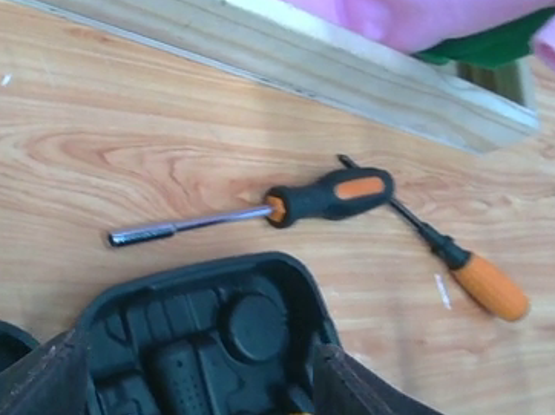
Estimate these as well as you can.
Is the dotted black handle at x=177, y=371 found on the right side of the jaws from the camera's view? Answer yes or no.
no
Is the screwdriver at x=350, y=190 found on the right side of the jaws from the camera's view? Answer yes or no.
yes
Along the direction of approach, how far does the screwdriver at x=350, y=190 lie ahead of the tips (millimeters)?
188
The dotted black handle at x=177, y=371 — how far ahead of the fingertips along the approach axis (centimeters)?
6.2
